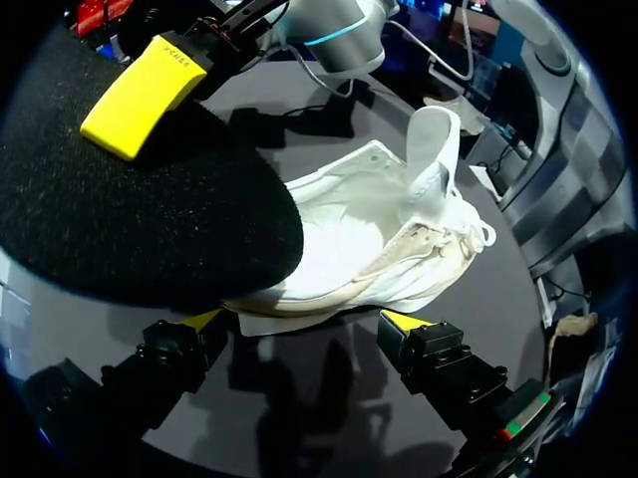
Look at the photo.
<question>How far into the scene is the surface at (313,180), counting from the camera? Measure in inches. No need to be exact. Tell me briefly.</question>
<answer>Roughly 5 in from the viewpoint.</answer>
<question>Give me the range from the camera to the surface at (256,354). Measure in inches. No need to be exact. Answer in a sentence.</question>
<answer>That's 6 in.</answer>
<question>Please report the distance between the lens and the surface at (384,385). Measure in inches. No need to be exact. Tell me briefly.</question>
<answer>Estimated at 6 in.</answer>
<question>What depth does the camera see the surface at (377,351) at? Measure in inches. No need to be exact. Answer in a sentence.</question>
<answer>I'd say 7 in.</answer>
